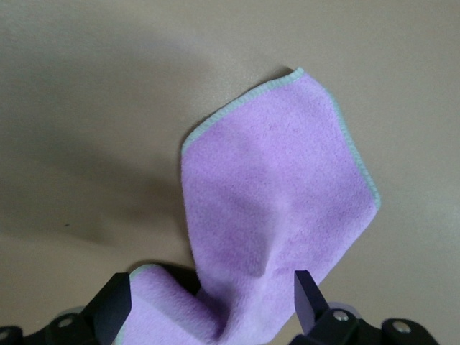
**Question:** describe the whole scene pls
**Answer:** A soft purple cloth with teal edging is lying partly folded on a bare beige surface. Two black gripper fingers with visible screws come in from the bottom corners. The light is dim and there are soft shadows on the left side.

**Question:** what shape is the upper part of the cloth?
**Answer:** It's roughly four-sided, with a pointed corner at the top and another at the right.

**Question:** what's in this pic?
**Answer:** A purple cloth with a light teal stitched edge lies on a plain beige surface, with black gripper fingers at the bottom of the frame.

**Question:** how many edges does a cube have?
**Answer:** A cube has 12 edges.

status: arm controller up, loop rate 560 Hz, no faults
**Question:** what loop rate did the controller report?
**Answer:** 560 Hz

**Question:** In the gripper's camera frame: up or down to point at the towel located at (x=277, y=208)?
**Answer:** up

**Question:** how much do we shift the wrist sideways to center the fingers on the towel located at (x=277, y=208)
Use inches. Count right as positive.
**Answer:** 1.6

